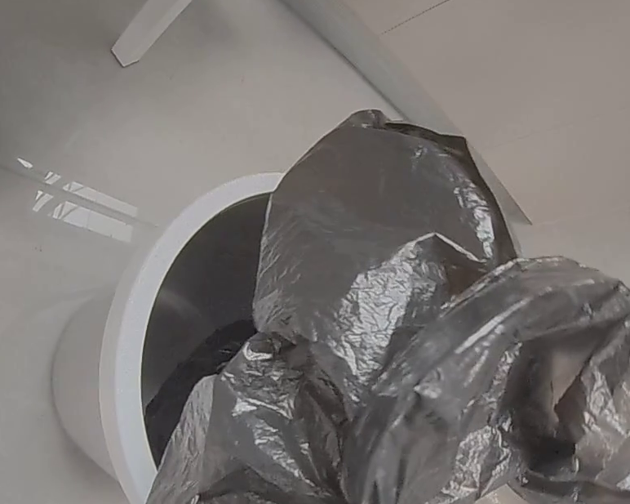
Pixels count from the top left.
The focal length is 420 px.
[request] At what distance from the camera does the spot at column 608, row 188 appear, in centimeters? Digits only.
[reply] 91.0
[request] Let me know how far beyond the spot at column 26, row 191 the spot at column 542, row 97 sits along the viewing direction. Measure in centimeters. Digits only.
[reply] 35.4
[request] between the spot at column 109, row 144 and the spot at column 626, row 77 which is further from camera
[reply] spot at column 626, row 77
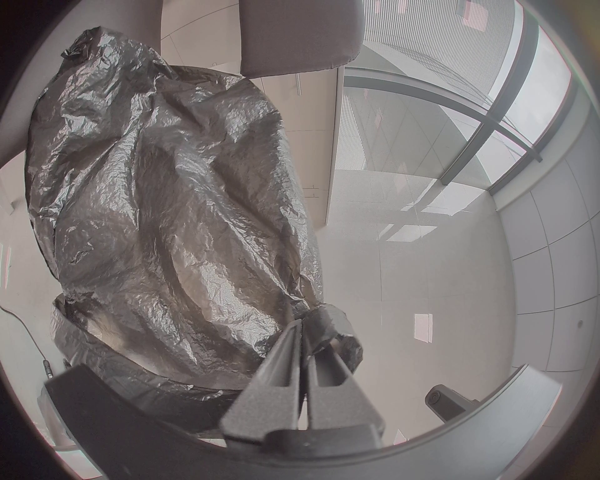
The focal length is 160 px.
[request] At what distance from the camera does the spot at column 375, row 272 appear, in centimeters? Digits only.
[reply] 107.6
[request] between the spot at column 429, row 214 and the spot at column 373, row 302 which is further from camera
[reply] spot at column 429, row 214
